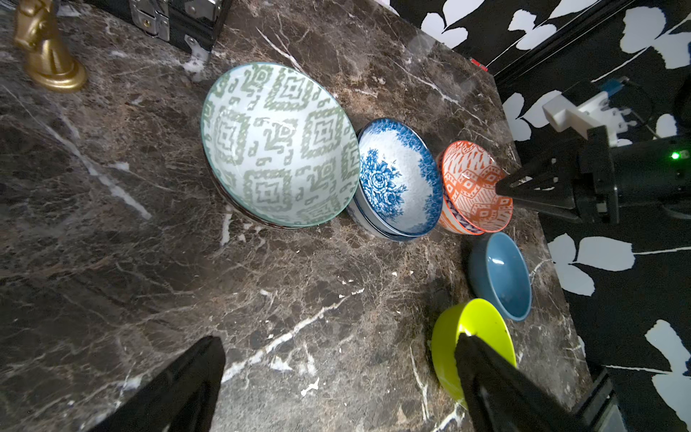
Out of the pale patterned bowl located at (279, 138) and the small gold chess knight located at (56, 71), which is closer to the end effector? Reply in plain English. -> The pale patterned bowl is nearest.
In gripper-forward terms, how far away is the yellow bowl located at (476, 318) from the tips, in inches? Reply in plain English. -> The yellow bowl located at (476, 318): 5.8 inches.
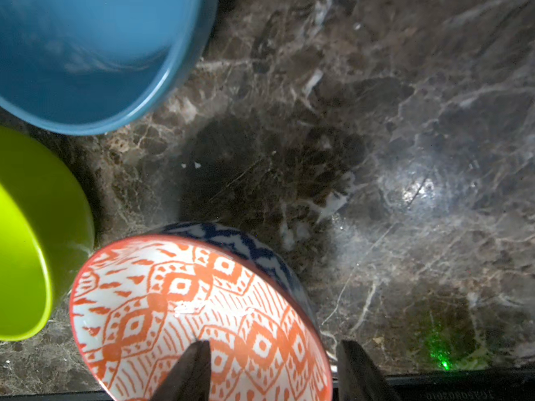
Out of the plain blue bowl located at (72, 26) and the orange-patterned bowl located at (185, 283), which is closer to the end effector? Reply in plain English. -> The orange-patterned bowl is nearest.
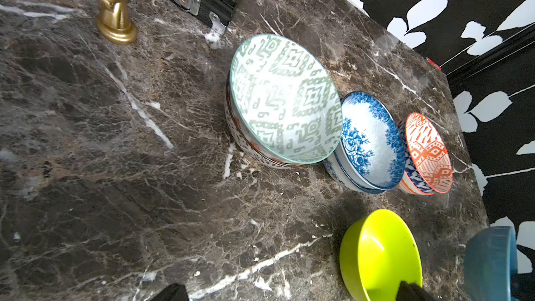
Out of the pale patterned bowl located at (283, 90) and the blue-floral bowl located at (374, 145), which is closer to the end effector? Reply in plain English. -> The pale patterned bowl is nearest.
